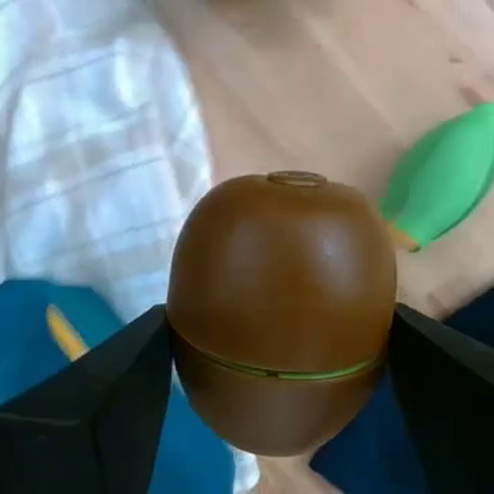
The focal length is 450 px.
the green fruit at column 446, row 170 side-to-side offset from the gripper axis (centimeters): right by 9.7
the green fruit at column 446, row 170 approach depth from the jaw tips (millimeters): 138
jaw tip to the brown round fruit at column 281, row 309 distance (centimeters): 2.6
